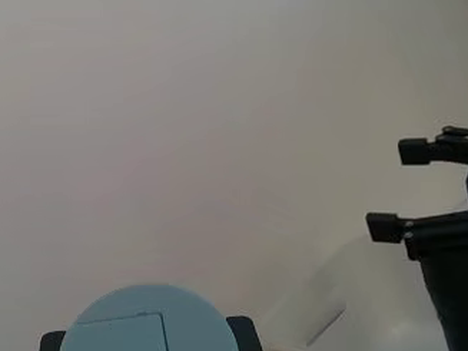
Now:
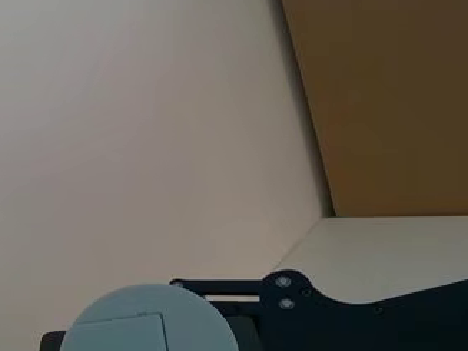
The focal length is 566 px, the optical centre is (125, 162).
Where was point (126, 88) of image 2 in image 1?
[309, 29]
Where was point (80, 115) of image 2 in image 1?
[266, 58]
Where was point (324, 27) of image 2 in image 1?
out of view
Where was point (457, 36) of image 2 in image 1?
out of view
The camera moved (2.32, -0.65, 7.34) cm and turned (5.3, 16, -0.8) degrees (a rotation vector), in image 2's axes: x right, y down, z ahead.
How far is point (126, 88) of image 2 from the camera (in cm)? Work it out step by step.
In image 1: (309, 29)
Lens distortion: small
Without the rotation = (309, 29) rotated by (-5.3, -16, 0.8) degrees = (145, 90)
Disparity in x = 145 − 126 = 19 px
Pixels from centre = 145 − 125 = 20 px
Depth = (focal length × move right − pixels from centre × move ahead) / disparity = (566 × 2.32 − 20 × 7.34) / 19 = (1313.12 − 146.8) / 19 = 1166.32 / 19 = 61.4 cm
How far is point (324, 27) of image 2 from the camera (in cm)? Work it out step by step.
In image 1: out of view, so can't triangulate
Depth ≈ 82.4 cm
